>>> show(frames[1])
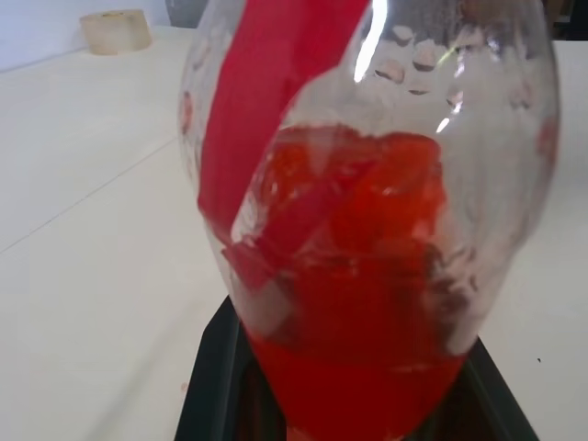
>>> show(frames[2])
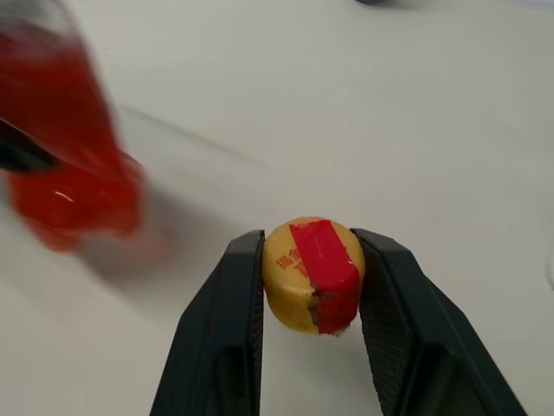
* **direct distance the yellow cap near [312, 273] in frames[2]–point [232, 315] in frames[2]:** 0.02 metres
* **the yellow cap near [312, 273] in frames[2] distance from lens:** 0.08 metres
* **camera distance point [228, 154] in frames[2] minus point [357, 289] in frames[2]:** 0.18 metres
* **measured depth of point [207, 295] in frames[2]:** 0.07 metres
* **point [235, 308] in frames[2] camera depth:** 0.06 metres
